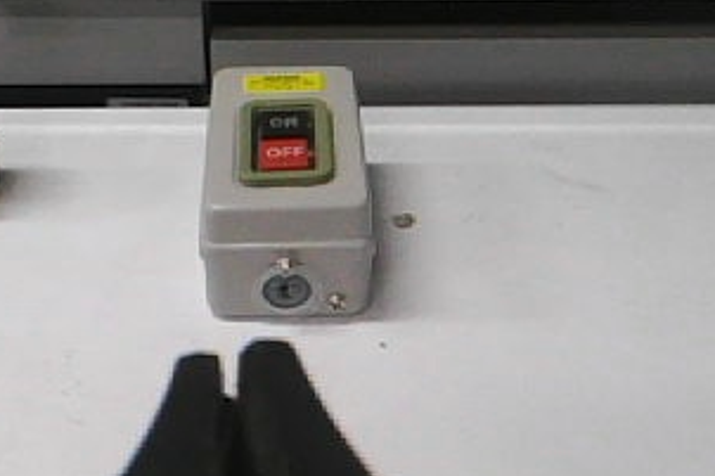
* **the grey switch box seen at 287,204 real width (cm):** 5.5
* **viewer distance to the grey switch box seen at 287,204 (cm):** 38.3
